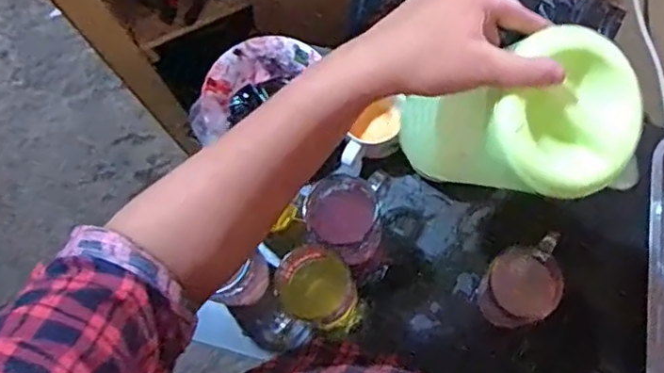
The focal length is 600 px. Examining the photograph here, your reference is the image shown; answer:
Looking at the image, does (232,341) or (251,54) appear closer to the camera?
(232,341)

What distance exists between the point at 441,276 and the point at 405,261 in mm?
46

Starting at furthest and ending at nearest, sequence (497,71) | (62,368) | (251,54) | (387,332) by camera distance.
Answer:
(251,54), (387,332), (497,71), (62,368)

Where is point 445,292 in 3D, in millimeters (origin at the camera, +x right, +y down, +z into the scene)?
(135, 123, 690)

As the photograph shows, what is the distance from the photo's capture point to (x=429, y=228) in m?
0.72

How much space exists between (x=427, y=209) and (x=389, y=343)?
16.3 centimetres

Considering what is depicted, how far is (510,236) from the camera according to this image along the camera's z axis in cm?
69.1

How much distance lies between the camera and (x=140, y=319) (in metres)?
0.36

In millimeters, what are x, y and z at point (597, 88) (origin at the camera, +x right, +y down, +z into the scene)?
(177, -65, 377)

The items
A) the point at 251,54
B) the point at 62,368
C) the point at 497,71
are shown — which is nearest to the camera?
the point at 62,368

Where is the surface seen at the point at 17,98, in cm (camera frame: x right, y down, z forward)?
(-85.1, -24.5, 179.1)

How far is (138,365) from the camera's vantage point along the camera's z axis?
355mm

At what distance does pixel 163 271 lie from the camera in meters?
0.41

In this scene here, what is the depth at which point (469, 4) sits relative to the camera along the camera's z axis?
36.3cm

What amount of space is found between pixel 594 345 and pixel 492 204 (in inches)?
7.72

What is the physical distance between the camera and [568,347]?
64.7 centimetres

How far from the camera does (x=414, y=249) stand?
27.95 inches

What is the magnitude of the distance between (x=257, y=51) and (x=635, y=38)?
61.3 cm

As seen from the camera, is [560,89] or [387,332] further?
[387,332]

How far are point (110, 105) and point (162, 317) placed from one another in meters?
1.51

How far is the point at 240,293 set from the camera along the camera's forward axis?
63.5 centimetres

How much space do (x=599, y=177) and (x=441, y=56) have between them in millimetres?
133
